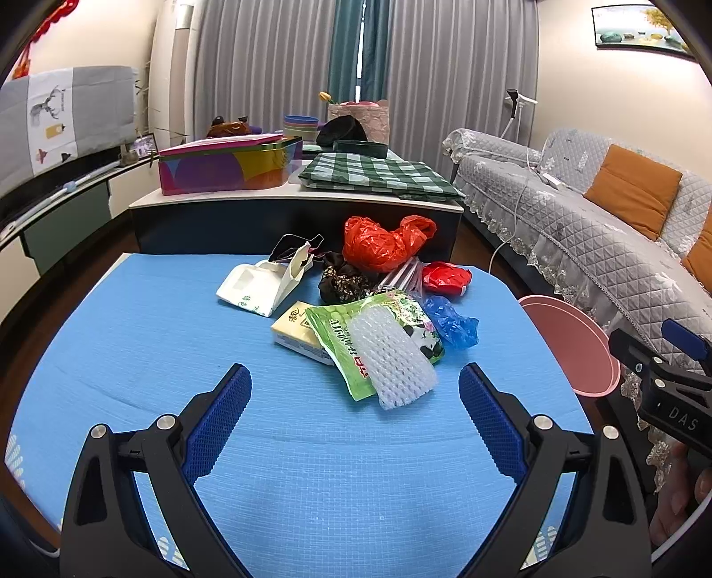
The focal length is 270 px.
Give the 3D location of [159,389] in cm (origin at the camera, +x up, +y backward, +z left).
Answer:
(-9.8, -20.5, 19.4)

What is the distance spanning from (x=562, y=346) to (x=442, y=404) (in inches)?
16.83

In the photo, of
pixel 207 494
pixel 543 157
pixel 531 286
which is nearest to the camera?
pixel 207 494

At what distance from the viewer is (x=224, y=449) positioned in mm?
175

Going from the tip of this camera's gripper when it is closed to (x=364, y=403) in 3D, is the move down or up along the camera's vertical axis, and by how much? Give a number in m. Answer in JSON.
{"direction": "down", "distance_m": 0.066}

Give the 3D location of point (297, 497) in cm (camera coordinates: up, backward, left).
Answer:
(-15.0, -15.3, 4.3)

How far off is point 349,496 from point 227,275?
332mm

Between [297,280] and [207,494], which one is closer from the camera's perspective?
[207,494]

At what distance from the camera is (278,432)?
0.20 meters

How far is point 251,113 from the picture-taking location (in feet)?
5.72

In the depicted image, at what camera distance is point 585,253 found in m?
0.59

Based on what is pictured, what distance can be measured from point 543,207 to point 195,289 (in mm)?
1048

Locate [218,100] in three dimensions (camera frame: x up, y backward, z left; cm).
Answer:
(155.1, -162.9, 112.4)

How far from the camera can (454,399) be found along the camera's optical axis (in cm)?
23.5

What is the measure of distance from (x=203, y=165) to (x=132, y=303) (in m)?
0.25

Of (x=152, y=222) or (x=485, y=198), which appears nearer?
(x=152, y=222)

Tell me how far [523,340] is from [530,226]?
0.78 meters

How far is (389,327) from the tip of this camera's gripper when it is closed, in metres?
0.12

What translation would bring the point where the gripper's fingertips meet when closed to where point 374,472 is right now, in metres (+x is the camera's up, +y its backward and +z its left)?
(-0.105, -0.045, -0.014)

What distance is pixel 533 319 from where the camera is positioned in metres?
0.47

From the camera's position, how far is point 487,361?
27.6cm

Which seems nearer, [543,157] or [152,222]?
[152,222]

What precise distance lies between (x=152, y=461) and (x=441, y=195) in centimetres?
44.4

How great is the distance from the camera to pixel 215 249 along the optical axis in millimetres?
417

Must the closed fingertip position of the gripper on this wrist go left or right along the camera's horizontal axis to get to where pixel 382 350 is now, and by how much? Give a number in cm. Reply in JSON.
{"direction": "right", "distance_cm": 2.3}

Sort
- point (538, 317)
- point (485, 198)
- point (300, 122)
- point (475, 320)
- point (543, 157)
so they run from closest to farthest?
1. point (475, 320)
2. point (538, 317)
3. point (300, 122)
4. point (485, 198)
5. point (543, 157)

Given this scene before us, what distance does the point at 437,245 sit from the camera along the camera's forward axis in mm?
428
